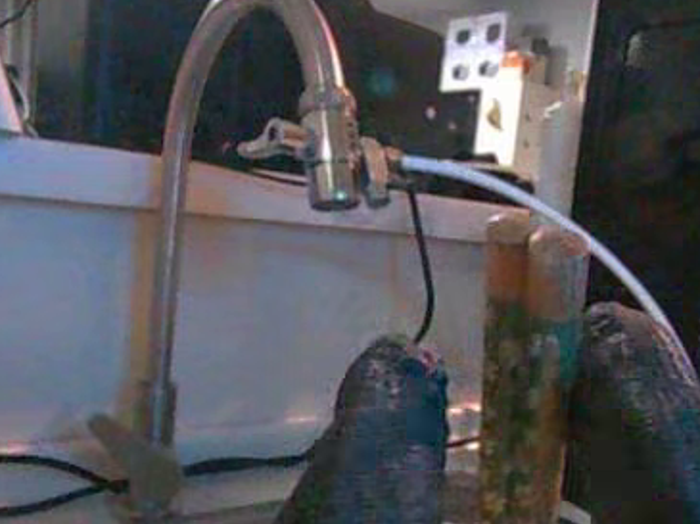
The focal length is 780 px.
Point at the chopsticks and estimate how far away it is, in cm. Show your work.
Location: (518, 473)
Edges: (481, 467), (563, 471)
Span in pixels = √((563 - 481)² + (471 - 467)²) = 82 px
Physical span ≈ 1.1 cm
Depth = focal length · physical span / span in pixels = 780 · 1.1 / 82 = 10.5 cm
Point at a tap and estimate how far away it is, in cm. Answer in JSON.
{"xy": [328, 154], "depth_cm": 34.0}
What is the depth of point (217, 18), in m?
0.420
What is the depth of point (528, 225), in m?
0.095
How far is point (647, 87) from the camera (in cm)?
57.4
